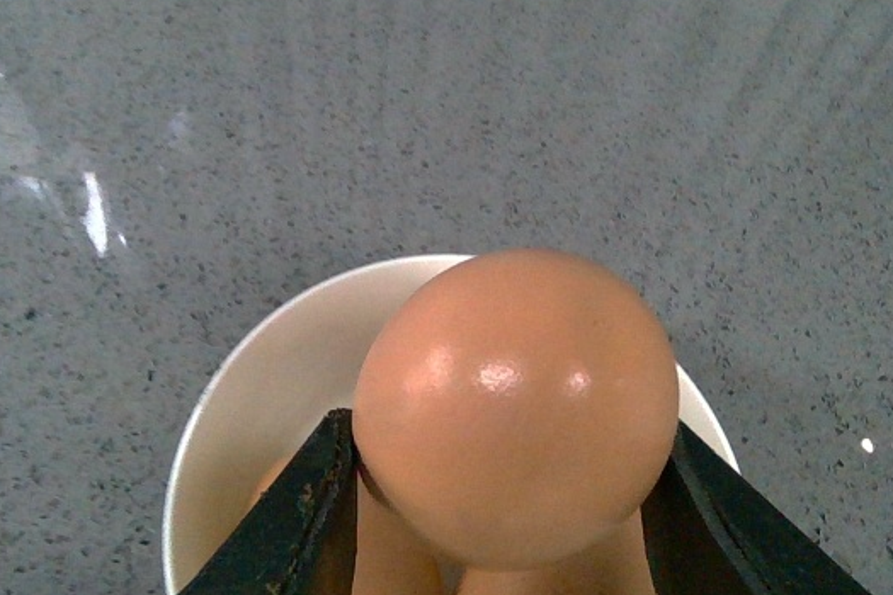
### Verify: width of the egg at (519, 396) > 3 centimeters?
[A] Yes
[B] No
A

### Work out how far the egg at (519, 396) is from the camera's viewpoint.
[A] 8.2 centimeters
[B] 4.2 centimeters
A

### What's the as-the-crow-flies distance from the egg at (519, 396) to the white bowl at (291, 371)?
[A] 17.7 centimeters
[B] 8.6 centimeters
B

